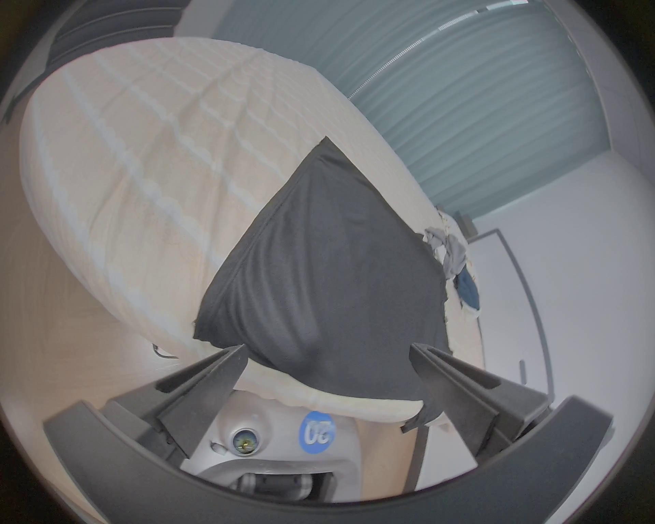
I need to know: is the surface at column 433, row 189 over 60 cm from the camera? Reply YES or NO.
YES.
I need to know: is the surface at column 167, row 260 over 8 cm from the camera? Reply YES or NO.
YES.
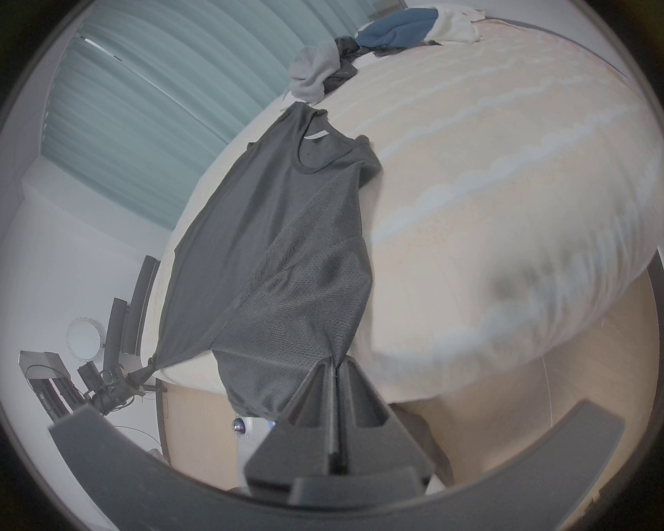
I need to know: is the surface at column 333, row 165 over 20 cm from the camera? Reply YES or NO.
NO.
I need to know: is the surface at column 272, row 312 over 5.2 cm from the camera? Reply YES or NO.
YES.
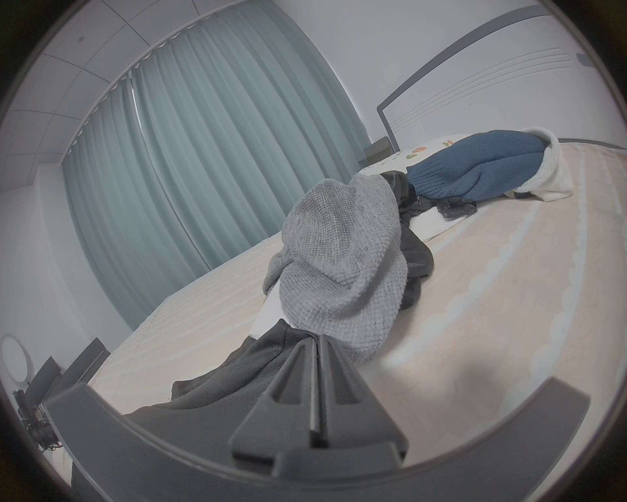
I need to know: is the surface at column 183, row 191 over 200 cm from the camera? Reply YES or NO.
NO.
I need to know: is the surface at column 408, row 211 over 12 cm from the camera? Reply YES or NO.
YES.
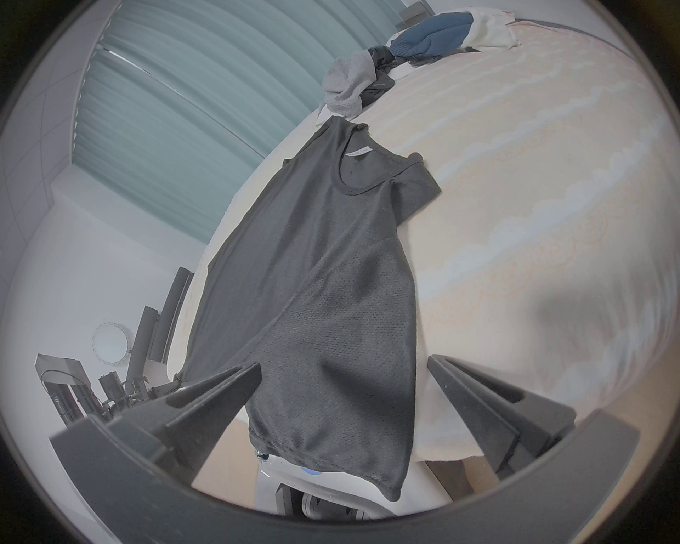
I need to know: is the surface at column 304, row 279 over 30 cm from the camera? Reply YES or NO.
NO.
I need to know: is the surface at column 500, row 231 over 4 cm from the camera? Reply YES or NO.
YES.
